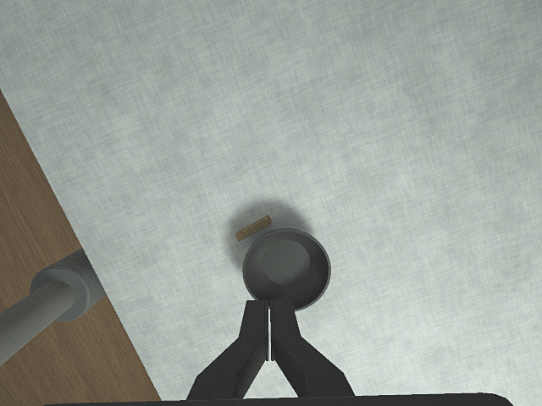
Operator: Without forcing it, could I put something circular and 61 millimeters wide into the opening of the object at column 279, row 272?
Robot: yes
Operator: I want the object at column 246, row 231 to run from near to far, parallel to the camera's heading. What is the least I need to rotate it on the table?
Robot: approx. 56 degrees
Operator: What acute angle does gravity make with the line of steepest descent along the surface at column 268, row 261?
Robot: approx. 90 degrees
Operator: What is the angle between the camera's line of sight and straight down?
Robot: approx. 11 degrees
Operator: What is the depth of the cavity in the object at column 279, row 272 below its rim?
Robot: approx. 33 millimeters
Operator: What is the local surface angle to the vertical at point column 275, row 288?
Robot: approx. 51 degrees
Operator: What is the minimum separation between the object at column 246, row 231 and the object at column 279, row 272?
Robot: approx. 9 millimeters
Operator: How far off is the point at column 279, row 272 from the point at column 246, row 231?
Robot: approx. 84 millimeters
